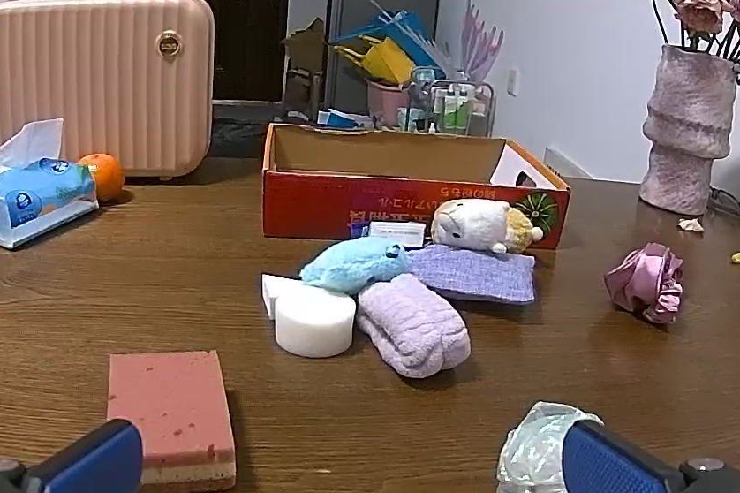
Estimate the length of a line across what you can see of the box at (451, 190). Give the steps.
Real size ≈ 32.4 cm
Edges: (263, 179), (569, 198)
Size in the image = sqrt((569 - 263)^2 + (198 - 179)^2) = 307 px
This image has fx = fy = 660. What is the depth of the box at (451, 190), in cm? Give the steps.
Distance = focal length * real size / size in the image = 660 * 32.4 / 307 = 69.7 cm
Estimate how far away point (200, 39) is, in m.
0.745
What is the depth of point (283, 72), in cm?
494.5
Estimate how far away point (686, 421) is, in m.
0.429
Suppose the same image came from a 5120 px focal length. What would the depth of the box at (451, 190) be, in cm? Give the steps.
Distance = focal length * real size / size in the image = 5120 * 32.4 / 307 = 540.4 cm
